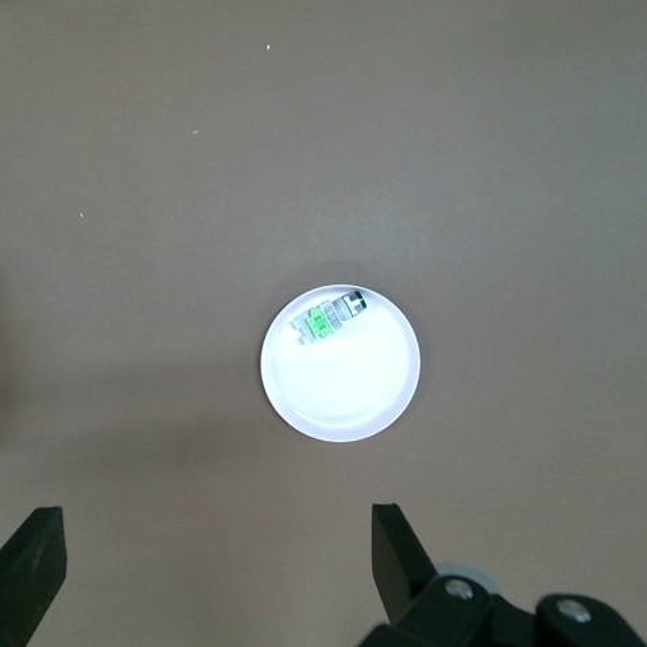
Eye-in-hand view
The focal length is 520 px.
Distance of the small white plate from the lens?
62.2 cm.

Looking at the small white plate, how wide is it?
18.5 cm.

